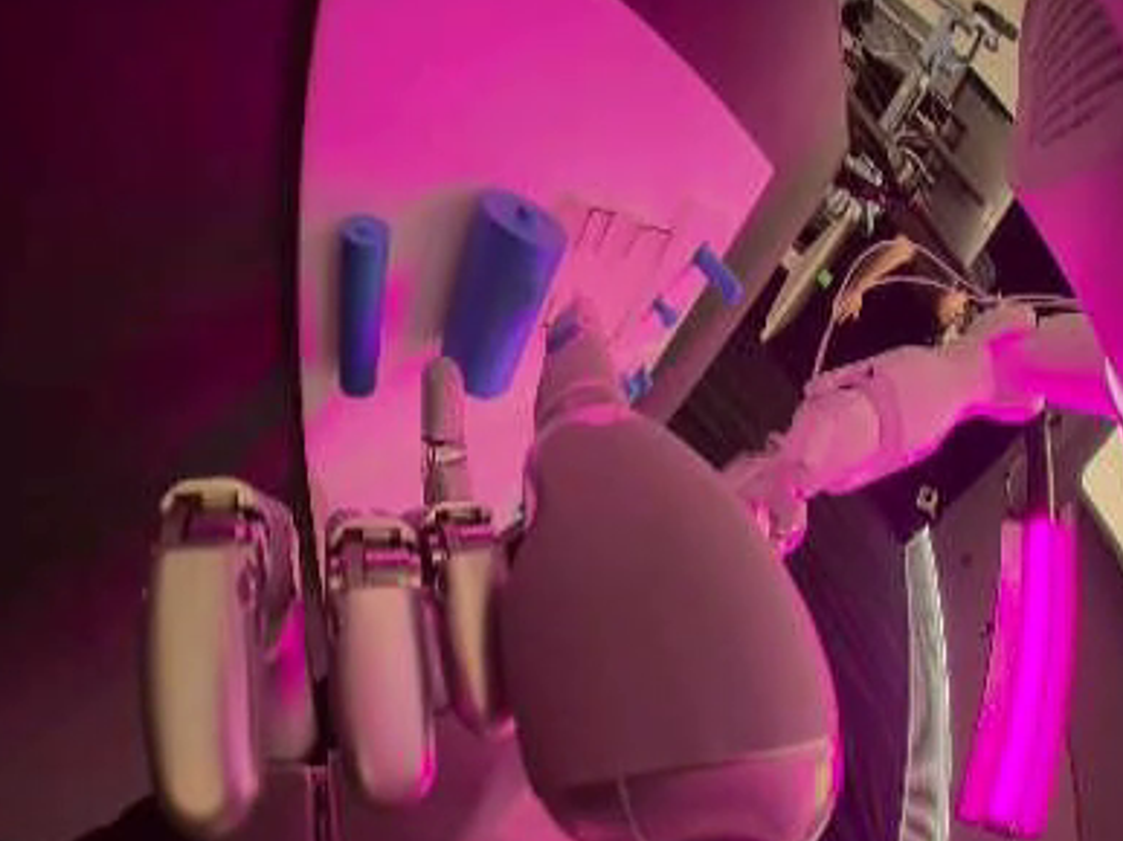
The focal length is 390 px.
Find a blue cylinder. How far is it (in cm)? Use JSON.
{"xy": [509, 262], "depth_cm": 11.8}
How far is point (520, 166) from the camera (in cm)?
12.5
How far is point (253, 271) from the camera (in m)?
0.088
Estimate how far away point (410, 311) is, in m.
0.138
